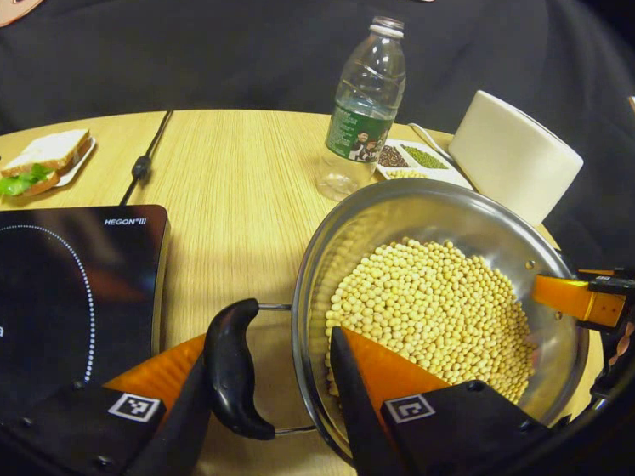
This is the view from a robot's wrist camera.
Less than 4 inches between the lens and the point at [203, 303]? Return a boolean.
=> false
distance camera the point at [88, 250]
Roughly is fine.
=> 5 inches
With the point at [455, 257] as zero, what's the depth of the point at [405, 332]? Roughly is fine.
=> -2 inches
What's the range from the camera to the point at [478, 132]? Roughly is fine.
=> 14 inches
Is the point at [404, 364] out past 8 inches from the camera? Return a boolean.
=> false
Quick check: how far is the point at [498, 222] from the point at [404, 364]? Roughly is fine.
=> 8 inches
